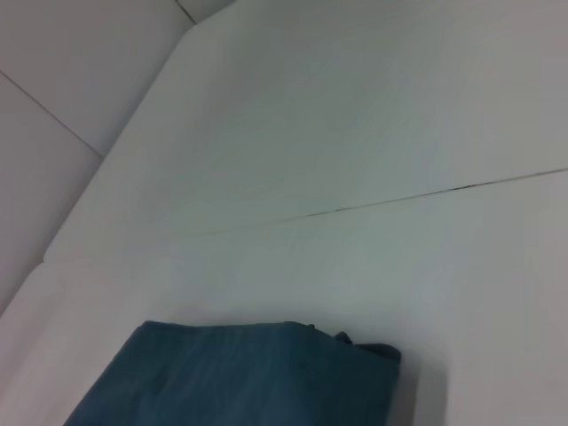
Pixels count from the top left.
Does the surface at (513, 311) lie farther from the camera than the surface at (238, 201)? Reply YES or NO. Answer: NO.
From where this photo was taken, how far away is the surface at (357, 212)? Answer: That's 45.0 cm.
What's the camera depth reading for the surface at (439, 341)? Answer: 32.9 cm from the camera.
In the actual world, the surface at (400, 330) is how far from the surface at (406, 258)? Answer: My estimate is 5.7 cm.
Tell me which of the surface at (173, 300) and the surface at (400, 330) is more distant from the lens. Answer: The surface at (173, 300).
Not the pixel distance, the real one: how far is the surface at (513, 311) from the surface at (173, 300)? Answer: Roughly 33.6 cm.
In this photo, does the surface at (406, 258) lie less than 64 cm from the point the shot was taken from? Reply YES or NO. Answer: YES.
